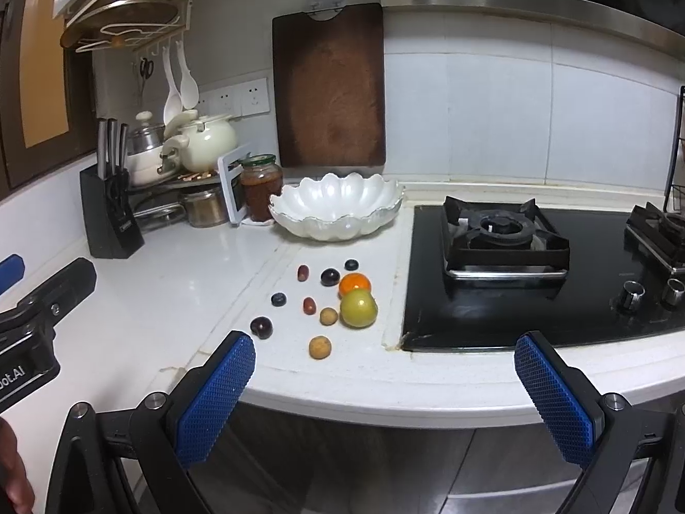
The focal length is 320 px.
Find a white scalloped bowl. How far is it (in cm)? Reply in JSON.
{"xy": [329, 210], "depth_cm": 72.6}
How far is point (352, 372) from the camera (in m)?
0.328
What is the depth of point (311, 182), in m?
0.750
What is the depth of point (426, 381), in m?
0.312
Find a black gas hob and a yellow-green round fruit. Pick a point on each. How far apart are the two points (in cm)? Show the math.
Black gas hob: at (450, 315), depth ≈ 39.7 cm
Yellow-green round fruit: at (358, 307), depth ≈ 37.2 cm
Offset across the image ≈ 11.7 cm
Depth offset = 39.7 - 37.2 = 2.5 cm
Distance = √(offset across the image² + depth offset²) = √(11.7² + 2.5²) = 12.0 cm
